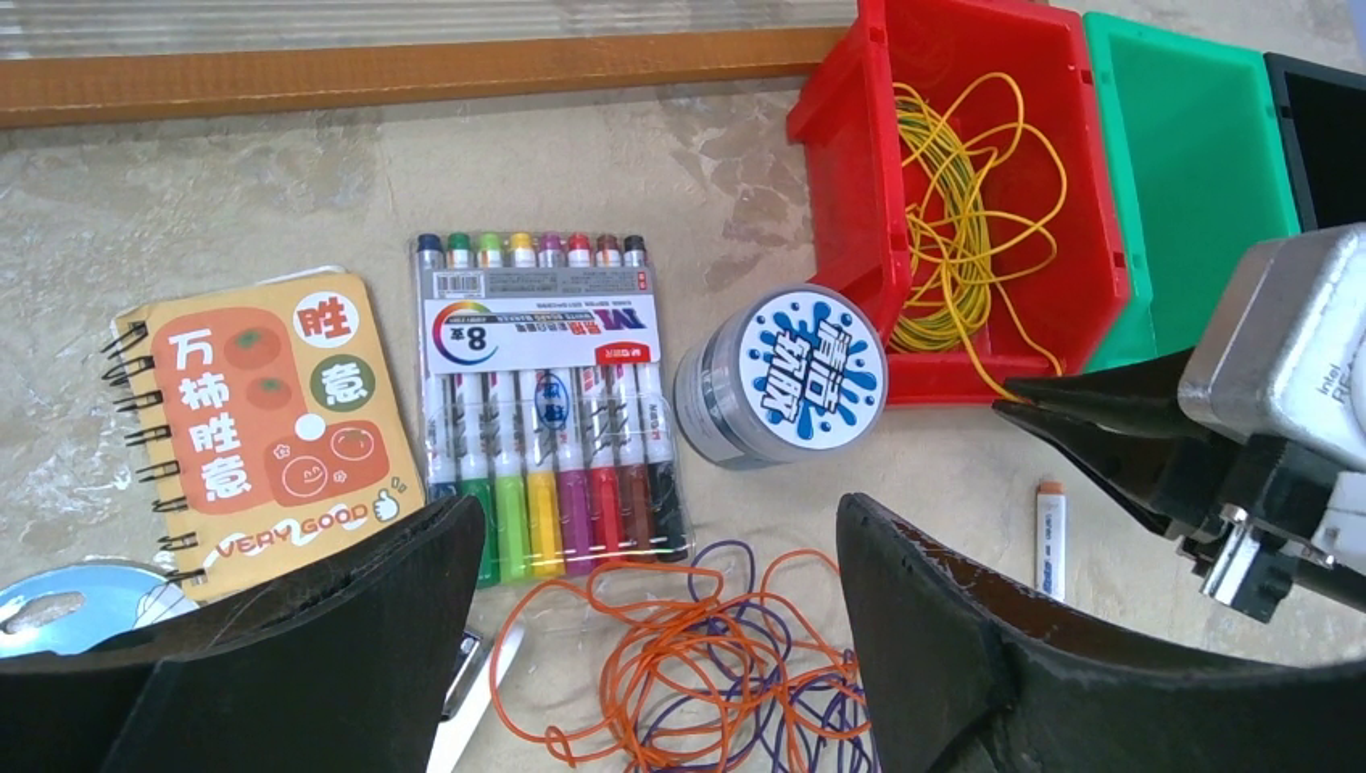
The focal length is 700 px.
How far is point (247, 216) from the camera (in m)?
0.265
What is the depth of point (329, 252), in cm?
27.2
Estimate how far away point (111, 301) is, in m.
0.246
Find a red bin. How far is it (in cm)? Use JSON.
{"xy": [931, 44], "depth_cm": 32.0}
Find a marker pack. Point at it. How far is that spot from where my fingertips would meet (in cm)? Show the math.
Where the fingertips would meet: pixel (656, 510), depth: about 14.8 cm
Marker pack: pixel (548, 419), depth: about 27.4 cm
Ahead = object depth - fingertip depth = 27.4 - 14.8 = 12.6 cm
Right of the fingertips: about -4.9 cm
Down from the fingertips: about -1.5 cm
Straight-line distance = sqrt(ahead^2 + right^2 + down^2) = sqrt(12.6^2 + (-4.9)^2 + (-1.5)^2) = 13.6 cm
